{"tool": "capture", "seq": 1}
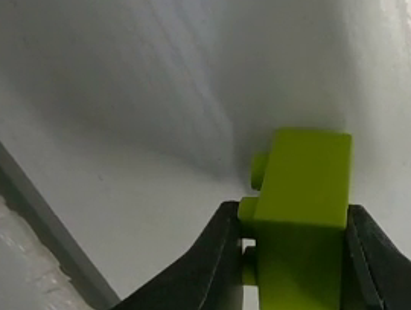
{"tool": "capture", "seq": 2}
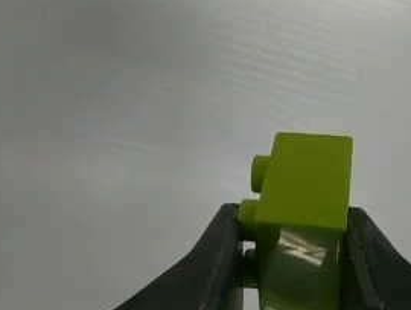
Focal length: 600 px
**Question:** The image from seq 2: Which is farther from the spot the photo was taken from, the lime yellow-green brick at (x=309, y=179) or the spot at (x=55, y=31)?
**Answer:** the spot at (x=55, y=31)

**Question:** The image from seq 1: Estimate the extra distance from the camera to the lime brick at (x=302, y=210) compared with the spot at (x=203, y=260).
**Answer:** 2.2 cm

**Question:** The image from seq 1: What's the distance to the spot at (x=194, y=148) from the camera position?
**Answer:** 15.7 cm

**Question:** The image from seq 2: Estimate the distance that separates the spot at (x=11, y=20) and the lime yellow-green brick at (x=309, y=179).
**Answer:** 19.5 cm

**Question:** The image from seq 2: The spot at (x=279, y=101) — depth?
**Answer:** 30.8 cm

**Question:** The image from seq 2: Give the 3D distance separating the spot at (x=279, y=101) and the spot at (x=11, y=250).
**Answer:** 15.8 cm

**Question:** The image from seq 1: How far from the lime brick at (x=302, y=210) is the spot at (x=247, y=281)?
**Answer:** 2.4 cm

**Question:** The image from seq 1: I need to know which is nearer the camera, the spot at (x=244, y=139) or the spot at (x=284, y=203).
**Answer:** the spot at (x=284, y=203)

